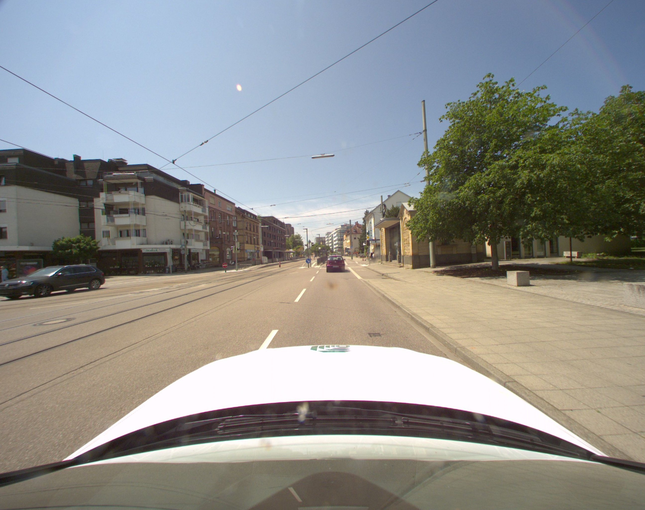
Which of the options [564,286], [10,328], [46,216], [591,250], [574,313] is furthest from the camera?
[46,216]

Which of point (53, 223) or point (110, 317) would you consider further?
point (53, 223)

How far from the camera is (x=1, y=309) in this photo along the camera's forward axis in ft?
29.7

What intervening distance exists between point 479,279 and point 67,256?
3763cm

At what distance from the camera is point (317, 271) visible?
21.0 metres

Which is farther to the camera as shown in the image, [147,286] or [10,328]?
[147,286]

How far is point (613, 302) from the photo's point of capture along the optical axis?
552cm

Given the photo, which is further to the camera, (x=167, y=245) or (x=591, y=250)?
(x=167, y=245)

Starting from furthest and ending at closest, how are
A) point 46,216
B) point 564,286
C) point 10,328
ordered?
point 46,216 → point 564,286 → point 10,328

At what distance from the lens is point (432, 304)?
21.0ft

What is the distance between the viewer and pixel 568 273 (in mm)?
10621

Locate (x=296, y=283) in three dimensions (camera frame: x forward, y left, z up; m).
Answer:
(12.48, 1.58, -1.54)

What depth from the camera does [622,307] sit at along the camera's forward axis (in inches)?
200

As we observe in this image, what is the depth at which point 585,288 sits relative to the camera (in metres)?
7.21

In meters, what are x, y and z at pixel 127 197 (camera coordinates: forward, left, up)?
(29.35, 24.22, 6.70)

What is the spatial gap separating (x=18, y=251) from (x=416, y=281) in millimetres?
39194

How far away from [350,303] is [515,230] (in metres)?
8.75

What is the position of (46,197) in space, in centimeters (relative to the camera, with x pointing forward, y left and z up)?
(2797, 3252, 636)

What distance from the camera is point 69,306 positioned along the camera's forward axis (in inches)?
350

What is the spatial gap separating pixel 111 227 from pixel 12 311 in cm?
2888

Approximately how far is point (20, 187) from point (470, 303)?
4195 centimetres

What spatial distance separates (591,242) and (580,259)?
5597mm

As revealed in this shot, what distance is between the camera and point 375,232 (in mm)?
51628
